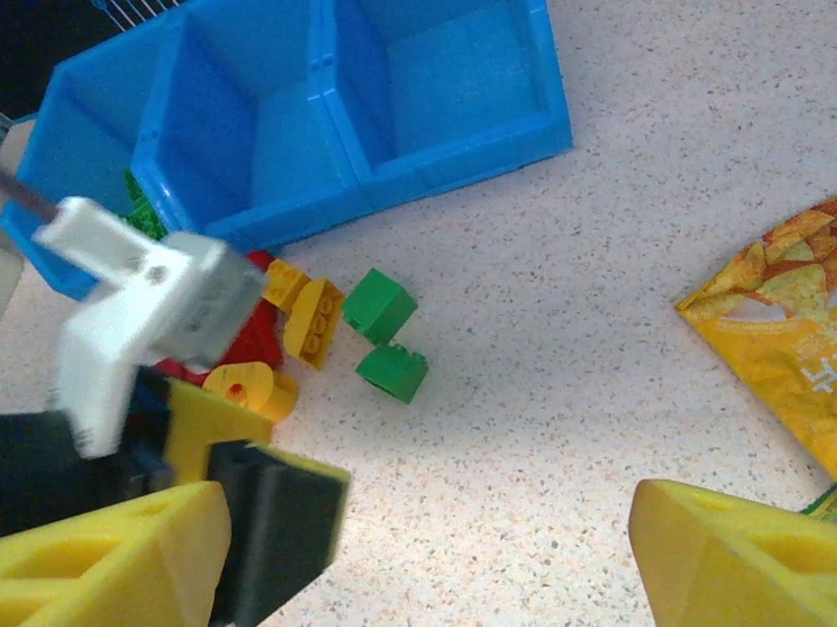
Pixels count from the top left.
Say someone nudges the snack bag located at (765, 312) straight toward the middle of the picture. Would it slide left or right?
Left.
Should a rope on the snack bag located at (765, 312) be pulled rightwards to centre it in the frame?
No.
